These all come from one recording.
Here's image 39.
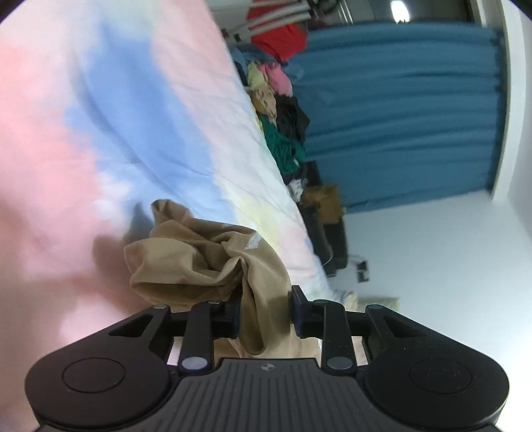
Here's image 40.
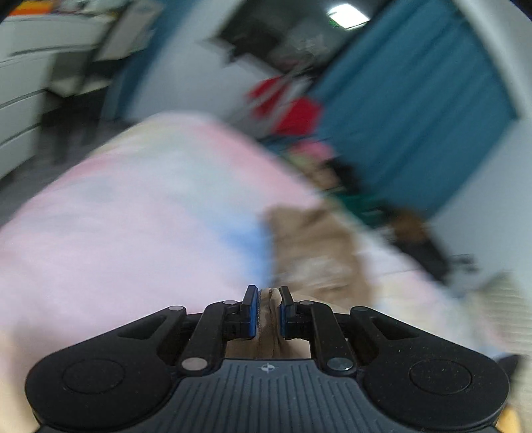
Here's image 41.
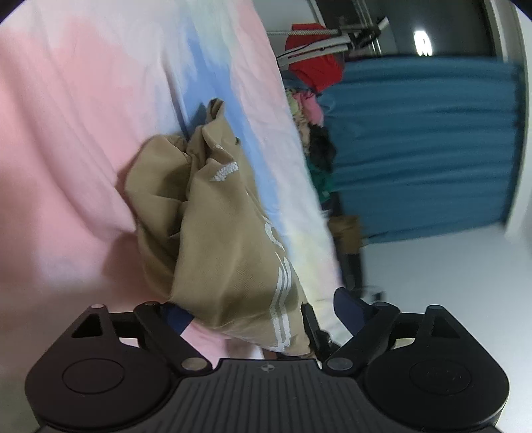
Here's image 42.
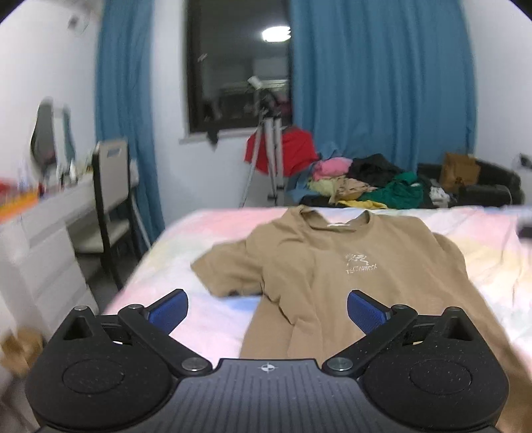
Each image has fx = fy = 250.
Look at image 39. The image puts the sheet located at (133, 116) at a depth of 0.7 feet.
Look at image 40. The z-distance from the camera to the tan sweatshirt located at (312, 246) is 1.3 feet.
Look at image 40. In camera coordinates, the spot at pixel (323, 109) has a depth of 4.8 feet.
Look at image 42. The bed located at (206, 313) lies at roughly 1.2 feet from the camera.
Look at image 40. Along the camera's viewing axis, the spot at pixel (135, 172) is 1.0 feet out.
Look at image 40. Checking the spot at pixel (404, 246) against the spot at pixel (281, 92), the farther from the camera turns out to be the spot at pixel (404, 246).
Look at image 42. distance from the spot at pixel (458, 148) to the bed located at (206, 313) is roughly 7.0 feet
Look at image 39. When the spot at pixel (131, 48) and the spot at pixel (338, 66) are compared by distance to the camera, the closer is the spot at pixel (131, 48).
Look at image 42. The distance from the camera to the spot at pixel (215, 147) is 5.5 feet.
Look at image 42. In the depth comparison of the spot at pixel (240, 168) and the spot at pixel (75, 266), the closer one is the spot at pixel (75, 266).
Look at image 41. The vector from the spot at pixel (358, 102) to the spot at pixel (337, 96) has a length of 0.5 feet.
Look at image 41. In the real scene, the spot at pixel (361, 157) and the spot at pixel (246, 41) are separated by 5.0 feet, point to point.
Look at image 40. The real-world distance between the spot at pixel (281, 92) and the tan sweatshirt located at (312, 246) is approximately 3.2 feet.
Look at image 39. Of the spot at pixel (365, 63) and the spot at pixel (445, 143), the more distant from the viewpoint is the spot at pixel (445, 143).
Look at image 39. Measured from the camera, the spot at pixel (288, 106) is 4.1 feet away.
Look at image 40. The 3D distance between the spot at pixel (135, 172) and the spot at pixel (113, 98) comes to 5.2 feet.
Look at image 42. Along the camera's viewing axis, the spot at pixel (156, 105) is 5.1 feet out.
